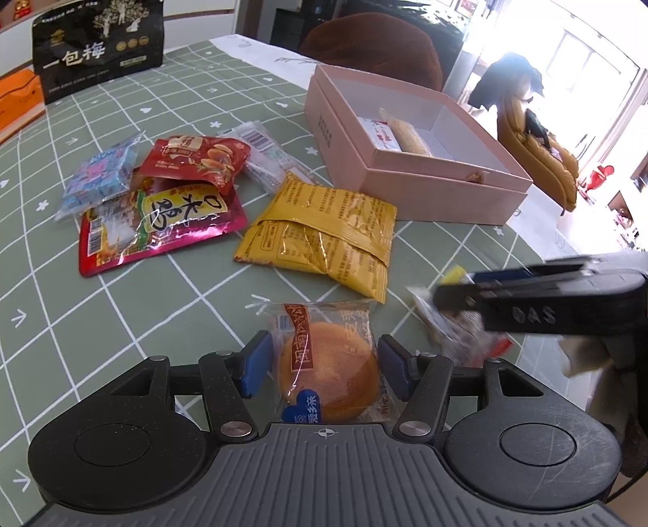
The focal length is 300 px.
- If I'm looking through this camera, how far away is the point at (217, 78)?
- 36.9 centimetres
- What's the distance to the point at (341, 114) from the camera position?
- 24.2 centimetres
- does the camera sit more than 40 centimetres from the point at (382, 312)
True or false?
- false
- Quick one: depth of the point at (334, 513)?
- 3.8 centimetres
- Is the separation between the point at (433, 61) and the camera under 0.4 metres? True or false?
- false
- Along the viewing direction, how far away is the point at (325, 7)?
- 161.3 centimetres
